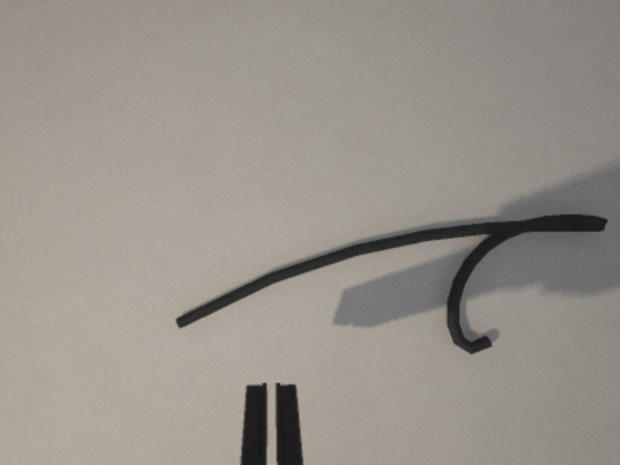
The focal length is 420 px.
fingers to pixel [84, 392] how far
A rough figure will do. 84 millimeters
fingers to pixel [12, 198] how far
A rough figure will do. 134 millimeters
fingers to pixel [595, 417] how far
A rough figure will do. 117 millimeters
